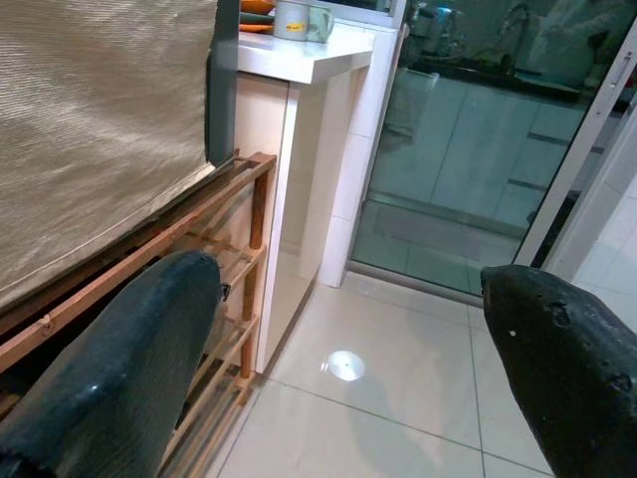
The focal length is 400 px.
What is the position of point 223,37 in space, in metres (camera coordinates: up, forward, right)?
(0.219, 0.447, -0.107)

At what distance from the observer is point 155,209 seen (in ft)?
1.290

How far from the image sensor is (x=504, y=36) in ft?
3.442

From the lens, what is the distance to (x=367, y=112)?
1047 millimetres

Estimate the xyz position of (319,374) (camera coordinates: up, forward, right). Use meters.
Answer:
(-0.356, 1.010, 0.001)

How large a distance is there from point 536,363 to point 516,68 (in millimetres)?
1202

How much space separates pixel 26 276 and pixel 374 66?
0.922 m

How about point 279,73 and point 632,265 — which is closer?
point 279,73

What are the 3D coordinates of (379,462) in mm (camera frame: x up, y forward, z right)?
(-493, 860, 130)

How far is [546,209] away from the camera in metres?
1.162

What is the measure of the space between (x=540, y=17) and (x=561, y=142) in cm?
33.1

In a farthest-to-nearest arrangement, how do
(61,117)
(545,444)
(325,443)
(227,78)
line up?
(325,443) > (227,78) > (61,117) > (545,444)

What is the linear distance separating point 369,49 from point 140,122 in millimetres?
779

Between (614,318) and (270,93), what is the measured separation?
24.46 inches

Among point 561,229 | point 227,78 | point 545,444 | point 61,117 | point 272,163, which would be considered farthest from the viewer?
point 561,229

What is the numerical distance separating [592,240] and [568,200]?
0.470 ft

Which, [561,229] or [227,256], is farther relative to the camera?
[561,229]

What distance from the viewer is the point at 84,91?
0.282 m

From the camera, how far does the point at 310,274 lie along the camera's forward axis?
1.108 metres

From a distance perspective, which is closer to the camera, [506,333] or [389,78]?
[506,333]

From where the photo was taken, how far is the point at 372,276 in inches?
54.64

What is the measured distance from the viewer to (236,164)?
613 millimetres

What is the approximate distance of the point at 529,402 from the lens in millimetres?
81
